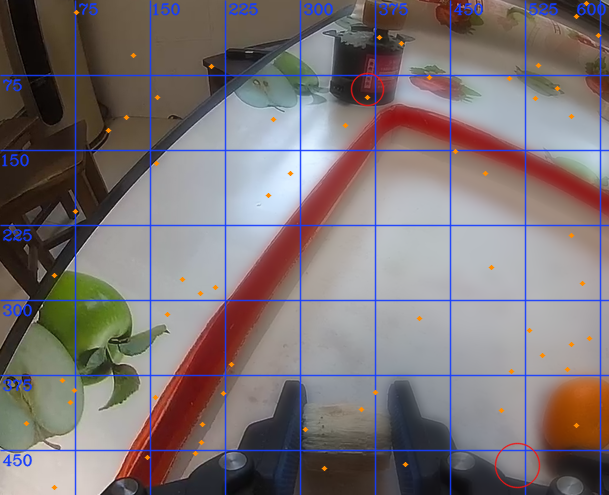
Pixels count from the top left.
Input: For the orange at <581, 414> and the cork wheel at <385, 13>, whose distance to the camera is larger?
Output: The cork wheel.
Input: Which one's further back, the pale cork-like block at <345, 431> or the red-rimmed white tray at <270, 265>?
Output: The red-rimmed white tray.
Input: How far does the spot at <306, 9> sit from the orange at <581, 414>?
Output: About 57.2 inches.
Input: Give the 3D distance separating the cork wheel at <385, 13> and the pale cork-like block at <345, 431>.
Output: About 10.9 inches.
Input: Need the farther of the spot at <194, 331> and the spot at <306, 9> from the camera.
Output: The spot at <306, 9>.
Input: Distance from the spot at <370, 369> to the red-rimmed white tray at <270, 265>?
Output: About 2.3 inches.
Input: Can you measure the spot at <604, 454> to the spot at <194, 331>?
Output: About 6.9 inches.
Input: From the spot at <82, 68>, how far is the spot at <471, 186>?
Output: About 73.9 inches.
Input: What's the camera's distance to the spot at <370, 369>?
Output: About 5.5 inches.
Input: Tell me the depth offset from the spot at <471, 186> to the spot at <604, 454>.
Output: About -5.4 inches.
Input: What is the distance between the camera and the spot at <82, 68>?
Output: About 54.4 inches.
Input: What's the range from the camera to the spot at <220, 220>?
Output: About 7.6 inches.
